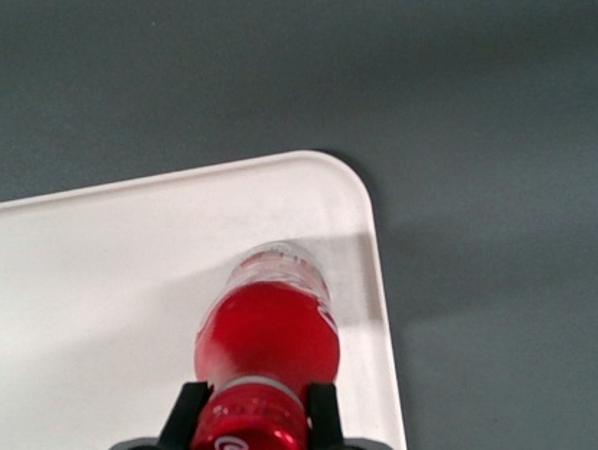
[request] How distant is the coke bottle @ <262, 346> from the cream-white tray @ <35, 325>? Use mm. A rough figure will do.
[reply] 201 millimeters
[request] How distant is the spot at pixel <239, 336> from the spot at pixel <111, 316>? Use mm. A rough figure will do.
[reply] 164 millimeters
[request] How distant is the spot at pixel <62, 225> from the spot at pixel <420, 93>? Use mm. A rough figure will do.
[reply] 200 millimeters
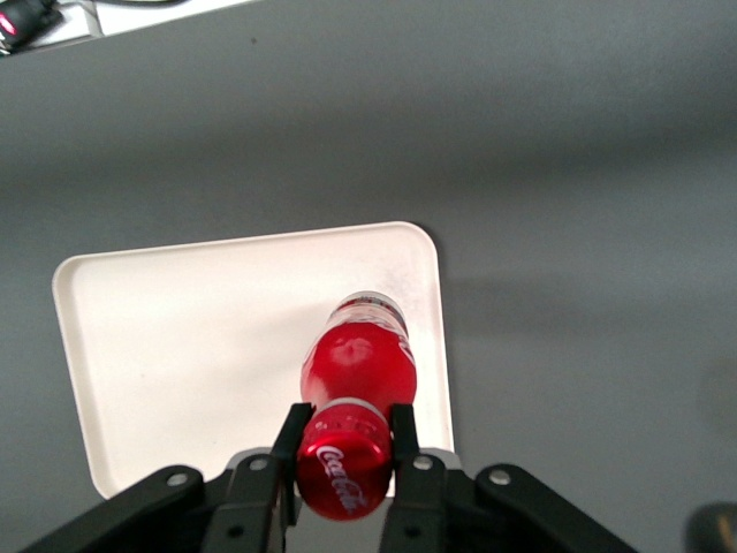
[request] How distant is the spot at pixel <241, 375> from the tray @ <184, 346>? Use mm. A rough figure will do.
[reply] 63 millimeters
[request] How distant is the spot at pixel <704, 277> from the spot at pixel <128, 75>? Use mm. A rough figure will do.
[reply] 554 millimeters
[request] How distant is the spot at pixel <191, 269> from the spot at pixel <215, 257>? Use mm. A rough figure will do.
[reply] 27 millimeters
